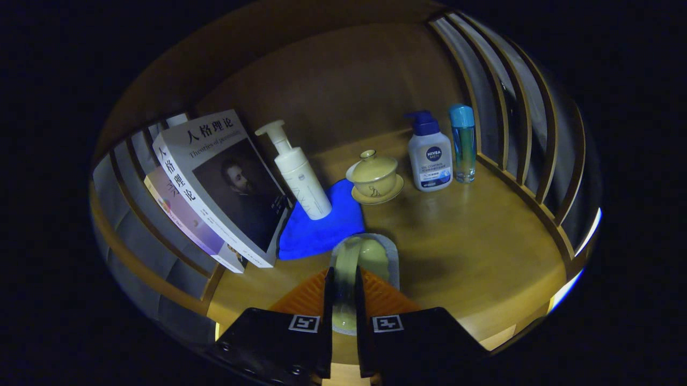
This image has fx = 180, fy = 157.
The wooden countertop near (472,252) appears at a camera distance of 5.9 inches.
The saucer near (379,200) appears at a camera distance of 10.2 inches.
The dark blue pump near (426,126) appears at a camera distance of 7.4 inches.
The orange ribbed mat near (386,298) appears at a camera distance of 3.7 inches.
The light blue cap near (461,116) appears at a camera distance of 6.4 inches.
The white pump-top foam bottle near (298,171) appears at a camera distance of 8.9 inches.
